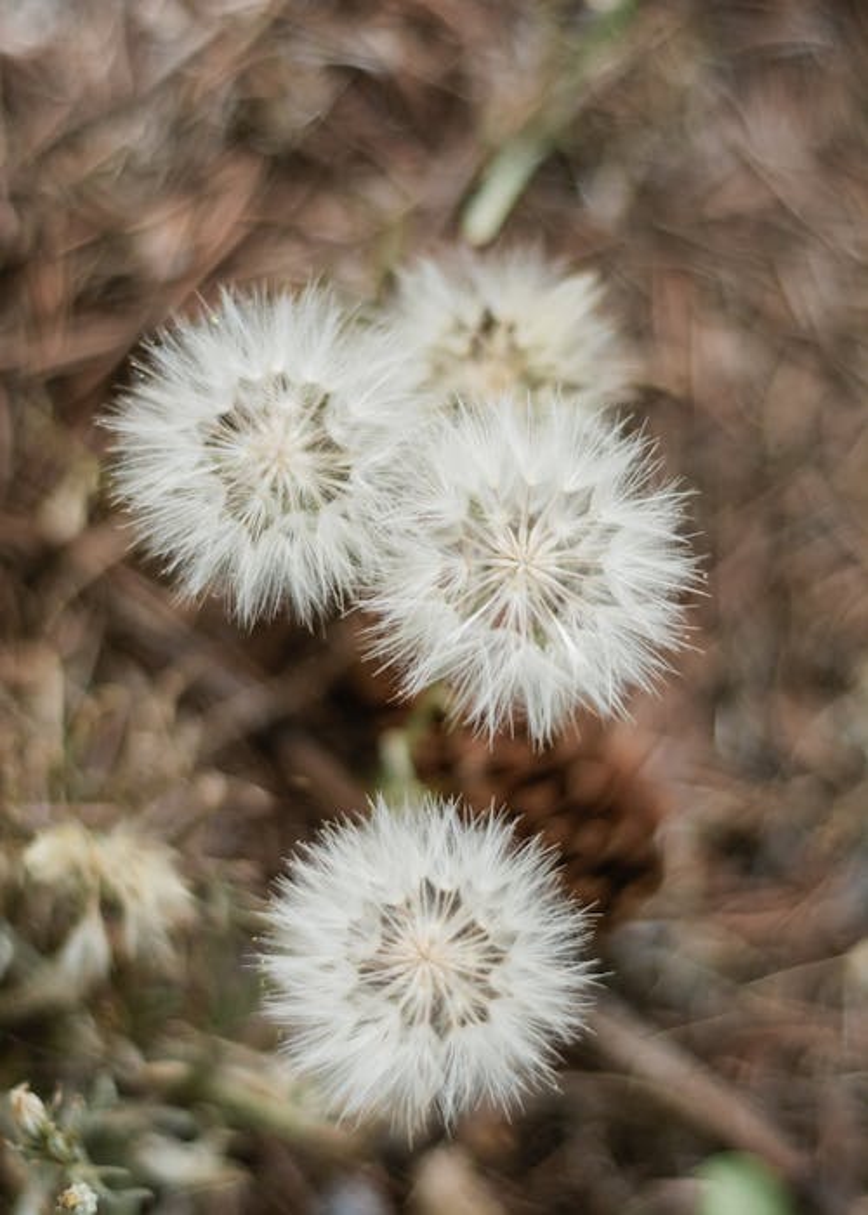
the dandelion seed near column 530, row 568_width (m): 0.035
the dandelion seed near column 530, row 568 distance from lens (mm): 228
